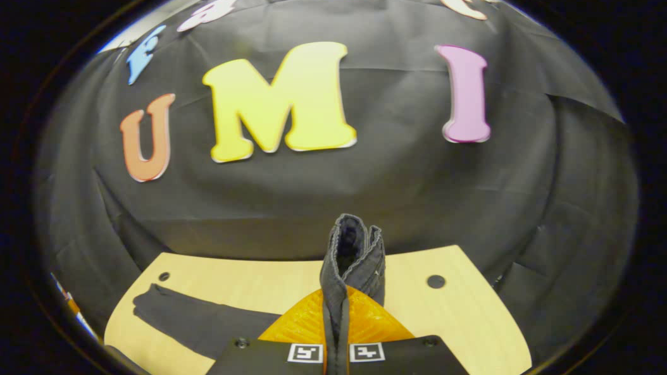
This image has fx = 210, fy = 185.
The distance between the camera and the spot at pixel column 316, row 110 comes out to 43.1 cm.
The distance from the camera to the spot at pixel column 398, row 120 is 43.2 cm.
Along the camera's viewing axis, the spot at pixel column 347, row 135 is 44.7 cm out.
